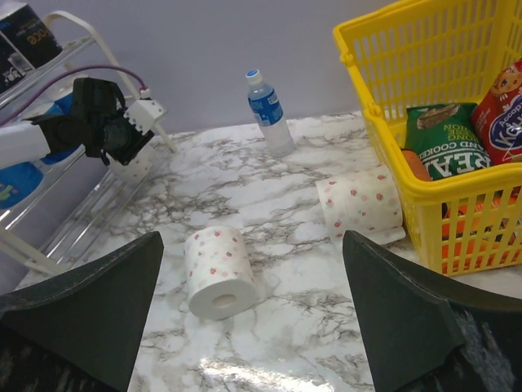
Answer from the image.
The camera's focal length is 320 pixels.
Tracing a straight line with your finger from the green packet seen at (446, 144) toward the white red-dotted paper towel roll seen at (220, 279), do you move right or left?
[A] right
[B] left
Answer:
B
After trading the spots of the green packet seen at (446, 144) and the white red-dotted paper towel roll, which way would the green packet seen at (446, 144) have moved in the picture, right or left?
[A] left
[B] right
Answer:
A
